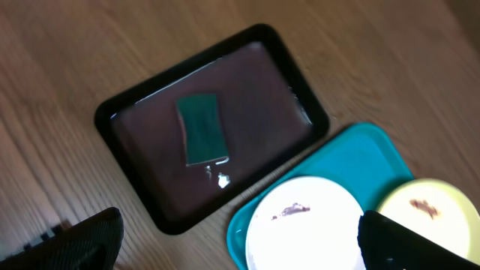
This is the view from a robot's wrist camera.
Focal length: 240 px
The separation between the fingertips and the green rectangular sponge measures 26.2 cm.
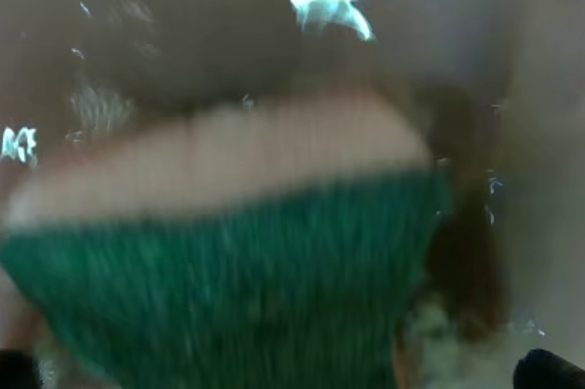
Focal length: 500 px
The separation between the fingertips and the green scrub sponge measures 2.9 cm.
